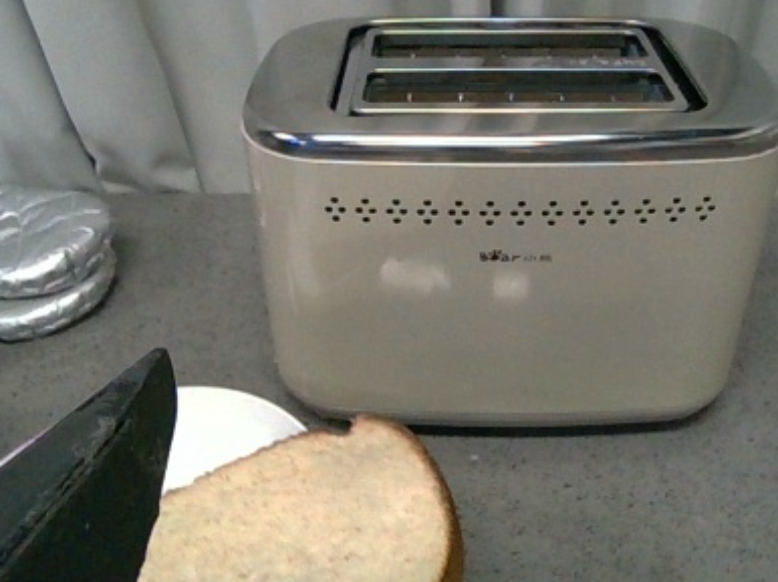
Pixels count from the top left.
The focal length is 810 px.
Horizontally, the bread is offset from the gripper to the left.
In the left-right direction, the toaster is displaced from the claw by 3 cm to the right.
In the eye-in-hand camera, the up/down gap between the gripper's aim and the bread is 18 cm down.
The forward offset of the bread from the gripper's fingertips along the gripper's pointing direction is 11 cm.
